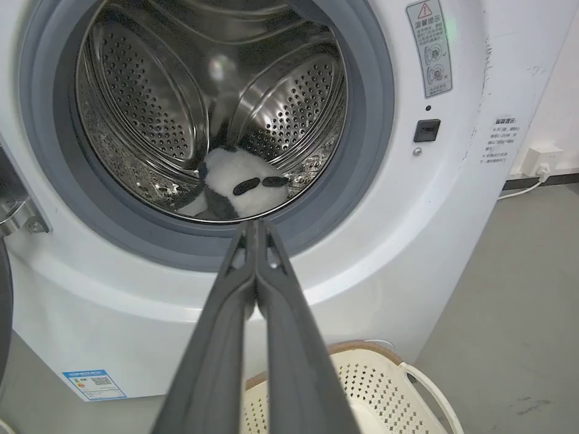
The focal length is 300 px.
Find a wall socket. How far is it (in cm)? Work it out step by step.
Position in the image: (544, 153)
Opposite edges: (535, 176), (548, 143)
Size in pixels = sqrt((548 - 535)^2 + (176 - 143)^2) = 35 px
Physical size: about 11.0 cm
Distance from the camera = focal length * physical size / size in pixels = 300 * 11.0 / 35 = 94.3 cm
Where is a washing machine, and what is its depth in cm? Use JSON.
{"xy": [60, 104], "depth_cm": 26.5}
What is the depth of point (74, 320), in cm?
38.8
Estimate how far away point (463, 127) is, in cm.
28.2
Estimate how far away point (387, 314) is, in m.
0.436
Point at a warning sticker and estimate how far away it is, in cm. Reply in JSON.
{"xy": [422, 17], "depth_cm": 23.3}
